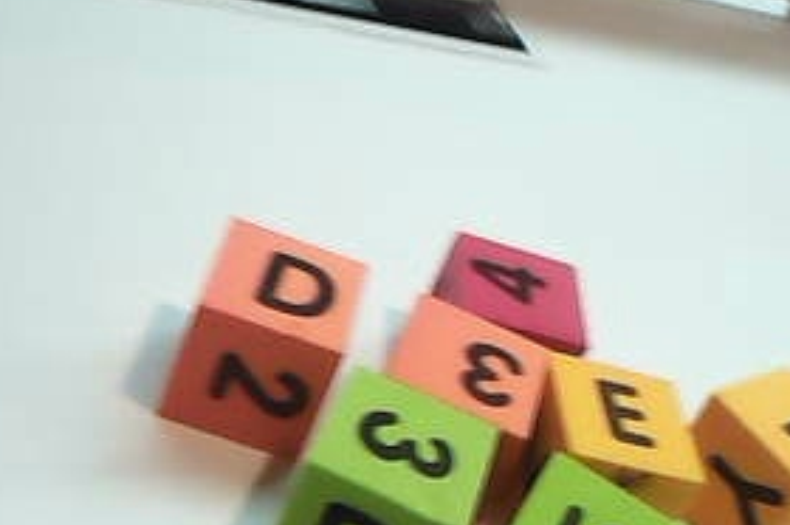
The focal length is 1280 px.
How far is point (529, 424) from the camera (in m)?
0.409
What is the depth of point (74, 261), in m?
0.464
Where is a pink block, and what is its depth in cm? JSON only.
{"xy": [526, 292], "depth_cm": 47.1}
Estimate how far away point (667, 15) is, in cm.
92.6
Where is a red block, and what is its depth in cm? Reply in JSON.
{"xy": [269, 334], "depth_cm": 40.0}
